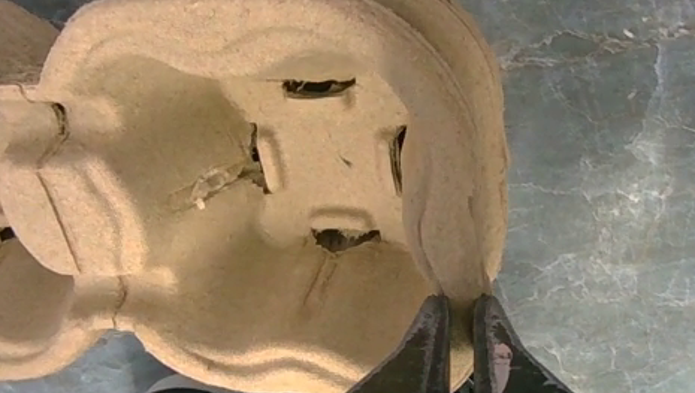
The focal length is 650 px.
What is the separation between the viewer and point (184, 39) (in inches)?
5.46

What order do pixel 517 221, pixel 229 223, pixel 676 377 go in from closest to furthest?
pixel 229 223 < pixel 517 221 < pixel 676 377

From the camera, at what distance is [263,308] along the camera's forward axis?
18.6 cm

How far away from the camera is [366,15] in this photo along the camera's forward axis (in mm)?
127

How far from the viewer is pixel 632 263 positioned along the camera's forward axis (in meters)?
0.248

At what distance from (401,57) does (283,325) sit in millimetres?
86

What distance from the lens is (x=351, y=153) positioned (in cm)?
19.0

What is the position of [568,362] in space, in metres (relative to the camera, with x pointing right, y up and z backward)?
(0.099, -0.075, -0.275)

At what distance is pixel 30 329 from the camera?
0.654 ft

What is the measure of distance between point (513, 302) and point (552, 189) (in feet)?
0.181

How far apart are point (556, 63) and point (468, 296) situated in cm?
11.6

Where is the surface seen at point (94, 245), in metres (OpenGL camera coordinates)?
(-0.060, -0.012, -0.171)

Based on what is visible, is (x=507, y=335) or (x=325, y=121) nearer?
(x=507, y=335)

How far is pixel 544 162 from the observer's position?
9.26 inches

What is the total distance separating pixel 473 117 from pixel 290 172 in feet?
0.240

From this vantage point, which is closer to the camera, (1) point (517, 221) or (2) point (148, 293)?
(2) point (148, 293)

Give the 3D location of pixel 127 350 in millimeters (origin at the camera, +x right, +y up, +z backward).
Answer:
(-96, -69, -308)

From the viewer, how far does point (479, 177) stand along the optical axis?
13.6cm

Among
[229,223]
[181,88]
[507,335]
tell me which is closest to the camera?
[507,335]

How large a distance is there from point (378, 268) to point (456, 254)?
5.8 cm

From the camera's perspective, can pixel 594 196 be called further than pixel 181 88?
Yes

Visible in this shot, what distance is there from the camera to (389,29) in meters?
0.127
